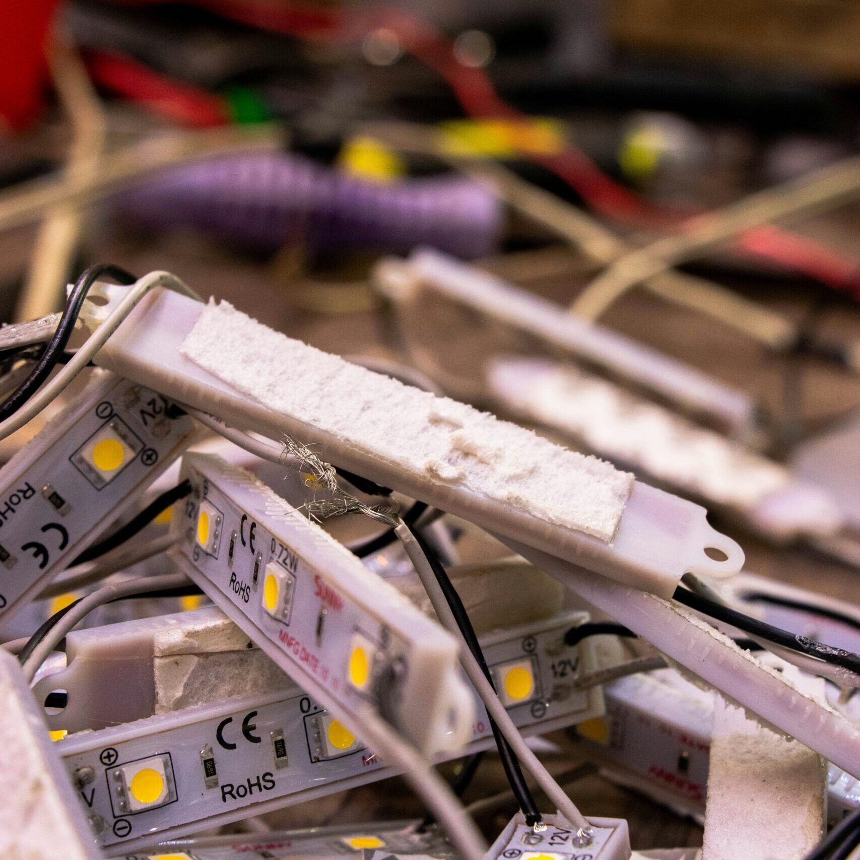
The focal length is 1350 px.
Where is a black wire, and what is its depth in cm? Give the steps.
Location: (478, 656)
Edge pixels: (403, 519), (532, 824)
Apparent size = √((532 - 403)² + (824 - 519)²) = 331 px
Physical size ≈ 3.5 cm
Distance from the camera = focal length × physical size / apparent size = 1350 × 3.5 / 331 = 14.3 cm
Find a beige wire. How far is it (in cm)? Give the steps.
Location: (592, 237)
Edge pixels: (372, 123), (792, 340)
Apparent size = √((792 - 372)² + (340 - 123)²) = 473 px
Physical size ≈ 10.2 cm
Distance from the camera = focal length × physical size / apparent size = 1350 × 10.2 / 473 = 29.1 cm
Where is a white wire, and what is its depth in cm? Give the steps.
Location: (485, 685)
Edge pixels: (397, 528), (581, 827)
Apparent size = √((581 - 397)² + (827 - 528)²) = 351 px
Physical size ≈ 3.7 cm
Distance from the camera = focal length × physical size / apparent size = 1350 × 3.7 / 351 = 14.2 cm
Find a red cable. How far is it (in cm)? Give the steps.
Location: (157, 90)
Edge pixels: (87, 61), (228, 121)
Apparent size = √((228 - 87)² + (121 - 61)²) = 153 px
Physical size ≈ 3.8 cm
Distance from the camera = focal length × physical size / apparent size = 1350 × 3.8 / 153 = 33.5 cm
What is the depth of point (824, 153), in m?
0.34
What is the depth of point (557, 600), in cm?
15.7
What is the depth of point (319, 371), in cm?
14.8
